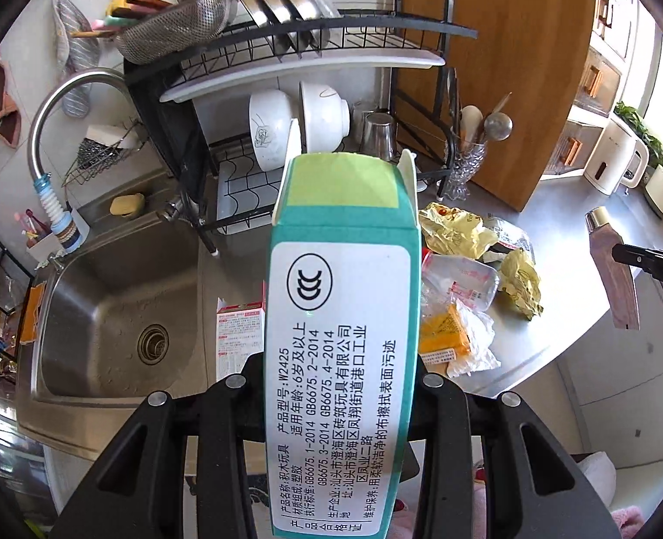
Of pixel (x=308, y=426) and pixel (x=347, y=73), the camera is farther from pixel (x=347, y=73).
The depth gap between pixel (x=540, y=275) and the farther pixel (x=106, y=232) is 5.2 inches.
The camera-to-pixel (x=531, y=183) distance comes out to 14.6 inches.
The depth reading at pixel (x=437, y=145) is 17.8 inches.
